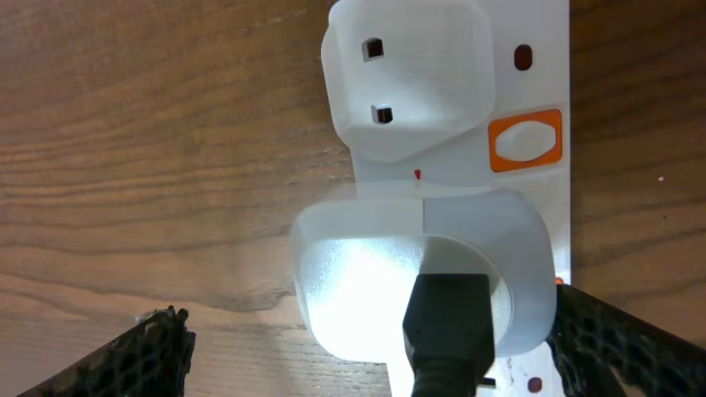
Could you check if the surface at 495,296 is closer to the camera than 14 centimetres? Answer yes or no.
Yes.
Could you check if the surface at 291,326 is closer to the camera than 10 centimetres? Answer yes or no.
No.
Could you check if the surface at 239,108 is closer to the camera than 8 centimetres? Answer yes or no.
No.
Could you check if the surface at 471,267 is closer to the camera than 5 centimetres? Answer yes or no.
No.
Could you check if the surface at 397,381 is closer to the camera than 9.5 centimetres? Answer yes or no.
No.
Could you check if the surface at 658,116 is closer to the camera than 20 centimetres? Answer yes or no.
Yes.
